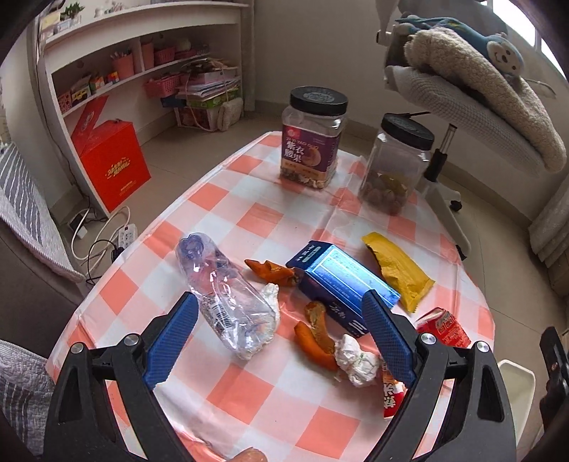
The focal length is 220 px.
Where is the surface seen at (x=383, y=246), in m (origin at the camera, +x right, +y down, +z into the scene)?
(0.151, 0.016, 0.293)

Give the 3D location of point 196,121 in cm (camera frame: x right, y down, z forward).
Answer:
(-48.1, -65.6, 107.3)

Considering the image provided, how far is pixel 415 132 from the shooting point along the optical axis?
0.843 feet

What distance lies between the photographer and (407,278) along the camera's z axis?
0.871 ft

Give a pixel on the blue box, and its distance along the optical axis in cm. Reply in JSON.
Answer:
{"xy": [341, 280], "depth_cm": 24.0}

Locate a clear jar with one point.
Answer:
[396, 163]

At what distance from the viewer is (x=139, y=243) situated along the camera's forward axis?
304mm

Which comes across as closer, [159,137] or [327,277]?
[327,277]

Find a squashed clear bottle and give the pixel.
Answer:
(227, 295)

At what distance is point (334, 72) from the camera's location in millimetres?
889

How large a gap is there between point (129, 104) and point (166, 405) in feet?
4.385

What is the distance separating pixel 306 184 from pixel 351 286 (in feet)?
0.737

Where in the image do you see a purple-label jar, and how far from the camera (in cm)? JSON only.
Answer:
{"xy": [311, 142], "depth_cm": 32.3}

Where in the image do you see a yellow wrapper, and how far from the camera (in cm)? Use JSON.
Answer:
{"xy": [396, 270], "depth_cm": 27.1}

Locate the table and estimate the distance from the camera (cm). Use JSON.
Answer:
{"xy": [249, 387], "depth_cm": 19.6}

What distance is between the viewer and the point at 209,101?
3.082ft

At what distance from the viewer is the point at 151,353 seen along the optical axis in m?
0.062

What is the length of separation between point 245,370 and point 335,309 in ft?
0.411

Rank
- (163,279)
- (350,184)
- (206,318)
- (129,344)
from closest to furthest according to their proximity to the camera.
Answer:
1. (129,344)
2. (206,318)
3. (163,279)
4. (350,184)

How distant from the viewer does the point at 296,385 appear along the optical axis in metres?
0.200

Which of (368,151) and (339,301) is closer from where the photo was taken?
(339,301)

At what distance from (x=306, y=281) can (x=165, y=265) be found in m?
0.200

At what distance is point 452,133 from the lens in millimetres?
468
